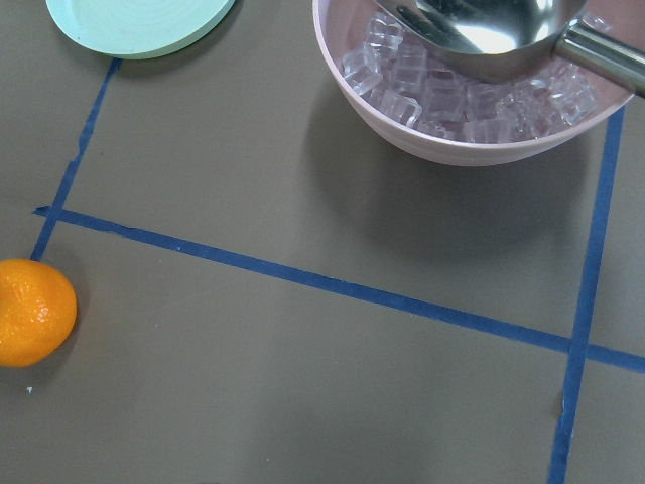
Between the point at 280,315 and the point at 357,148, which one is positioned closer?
the point at 280,315

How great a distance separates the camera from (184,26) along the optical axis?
15.62 inches

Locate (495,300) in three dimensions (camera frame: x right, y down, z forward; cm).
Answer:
(11.7, 4.1, 31.8)

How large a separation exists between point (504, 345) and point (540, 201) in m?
0.105

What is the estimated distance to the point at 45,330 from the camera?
318 mm

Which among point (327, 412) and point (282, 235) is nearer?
point (327, 412)

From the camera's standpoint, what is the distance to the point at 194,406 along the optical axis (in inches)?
12.86

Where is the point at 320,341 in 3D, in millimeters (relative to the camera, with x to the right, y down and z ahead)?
(-2, 71, 327)

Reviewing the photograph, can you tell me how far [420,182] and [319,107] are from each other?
10.0cm

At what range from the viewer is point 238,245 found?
350mm

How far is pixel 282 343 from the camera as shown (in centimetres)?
33.0

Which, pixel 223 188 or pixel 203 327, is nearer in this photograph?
pixel 203 327

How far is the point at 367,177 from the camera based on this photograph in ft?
1.149

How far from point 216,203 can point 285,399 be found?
155 millimetres

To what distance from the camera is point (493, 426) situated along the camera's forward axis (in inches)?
11.84

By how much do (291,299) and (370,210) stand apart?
87 millimetres

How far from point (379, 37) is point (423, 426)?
10.38 inches

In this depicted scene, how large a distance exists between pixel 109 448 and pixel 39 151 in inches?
9.70

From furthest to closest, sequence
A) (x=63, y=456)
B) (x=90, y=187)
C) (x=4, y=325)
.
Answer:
1. (x=90, y=187)
2. (x=63, y=456)
3. (x=4, y=325)

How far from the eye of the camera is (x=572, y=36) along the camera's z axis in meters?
0.251

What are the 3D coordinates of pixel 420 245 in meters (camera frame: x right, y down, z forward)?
(0.069, 0.004, 0.334)

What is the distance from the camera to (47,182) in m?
0.384

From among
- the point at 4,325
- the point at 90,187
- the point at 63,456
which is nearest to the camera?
the point at 4,325
